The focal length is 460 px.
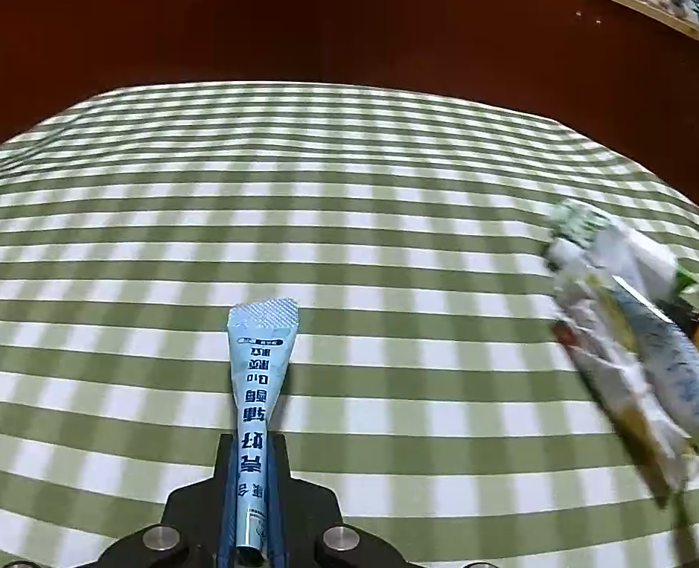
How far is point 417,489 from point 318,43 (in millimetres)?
2010

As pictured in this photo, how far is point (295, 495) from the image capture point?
3.49 inches

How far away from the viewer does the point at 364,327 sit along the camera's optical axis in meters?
0.18

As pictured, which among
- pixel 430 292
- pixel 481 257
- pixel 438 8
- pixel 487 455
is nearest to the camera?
pixel 487 455

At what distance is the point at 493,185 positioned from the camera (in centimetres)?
28.1

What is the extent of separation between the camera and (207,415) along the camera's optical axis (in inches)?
5.81

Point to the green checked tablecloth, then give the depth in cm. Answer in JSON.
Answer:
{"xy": [29, 318], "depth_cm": 17.1}

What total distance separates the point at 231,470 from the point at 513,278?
166 mm

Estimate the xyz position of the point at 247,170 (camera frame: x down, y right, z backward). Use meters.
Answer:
(-0.071, -0.060, -0.272)

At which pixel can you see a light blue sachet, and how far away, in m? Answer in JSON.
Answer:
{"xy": [263, 347], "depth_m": 0.136}

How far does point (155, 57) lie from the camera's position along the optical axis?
115.3 cm

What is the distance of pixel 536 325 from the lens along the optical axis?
0.19m

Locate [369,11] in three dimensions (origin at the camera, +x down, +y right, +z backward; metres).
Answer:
(-1.124, 0.137, -1.667)

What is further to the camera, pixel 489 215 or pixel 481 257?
pixel 489 215

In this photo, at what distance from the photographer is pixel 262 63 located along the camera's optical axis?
1.56 metres

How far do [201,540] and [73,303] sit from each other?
0.15 metres

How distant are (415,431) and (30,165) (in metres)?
0.34

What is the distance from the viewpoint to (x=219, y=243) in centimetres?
21.8

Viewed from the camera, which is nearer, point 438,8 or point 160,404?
point 160,404
